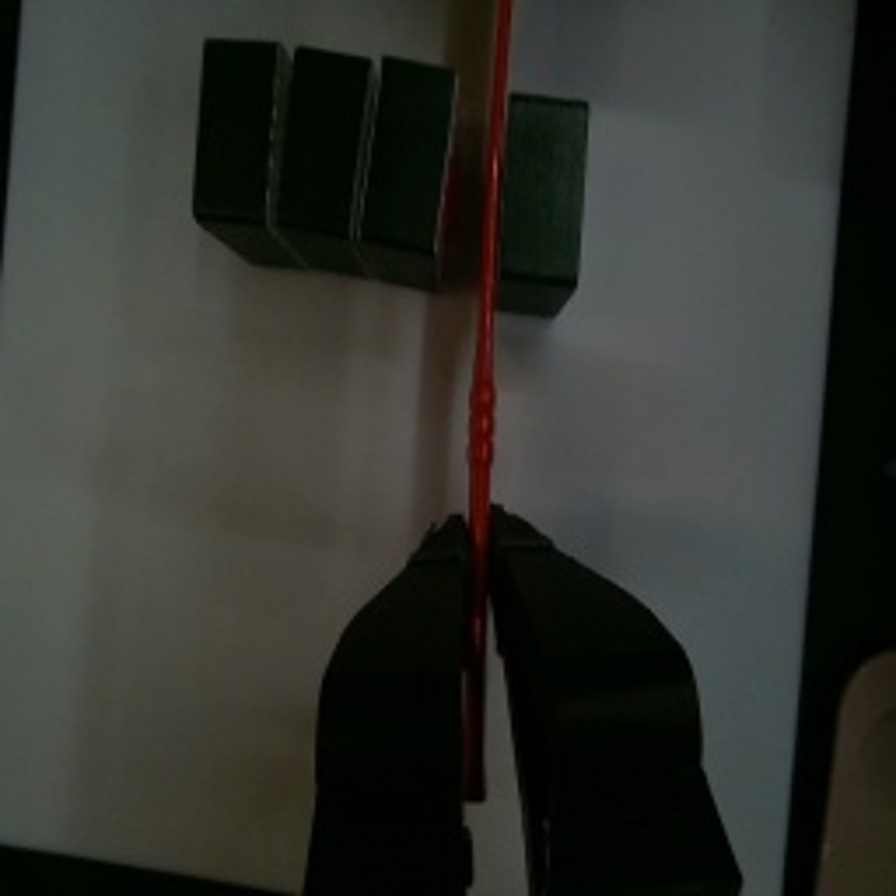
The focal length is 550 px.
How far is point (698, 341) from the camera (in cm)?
15.7
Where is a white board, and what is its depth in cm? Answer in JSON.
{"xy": [211, 526], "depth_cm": 16.0}
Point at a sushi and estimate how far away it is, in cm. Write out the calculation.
Position in the image: (334, 148)
Opposite edges: (280, 158), (364, 162)
Span in the image = sqrt((364 - 280)**2 + (162 - 158)**2) = 84 px
Physical span ~ 1.9 cm
Distance from the camera = focal length * physical span / span in the image = 550 * 1.9 / 84 = 12.4 cm
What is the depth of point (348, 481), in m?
0.159
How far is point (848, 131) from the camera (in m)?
0.155
